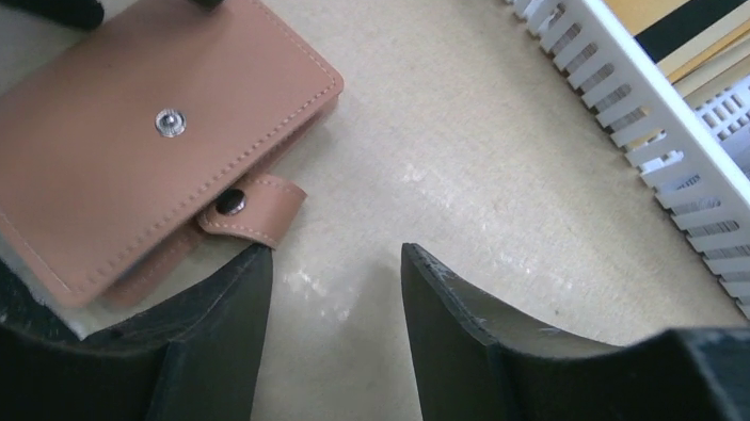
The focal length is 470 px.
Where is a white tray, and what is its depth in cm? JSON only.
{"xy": [732, 225], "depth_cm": 15.6}
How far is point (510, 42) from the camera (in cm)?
19.7
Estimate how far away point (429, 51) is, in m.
0.189
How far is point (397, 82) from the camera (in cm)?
18.2
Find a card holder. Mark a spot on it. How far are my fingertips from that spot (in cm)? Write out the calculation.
Where the fingertips would meet: at (334, 260), depth ≈ 14.8 cm
Card holder: at (154, 123), depth ≈ 13.6 cm
Ahead = object depth − fingertip depth = 13.6 − 14.8 = -1.2 cm
Right of the fingertips ≈ -5.3 cm
Down from the fingertips ≈ -4.2 cm
Straight-line distance = √(ahead² + right² + down²) = √((-1.2)² + (-5.3)² + (-4.2)²) = 6.9 cm
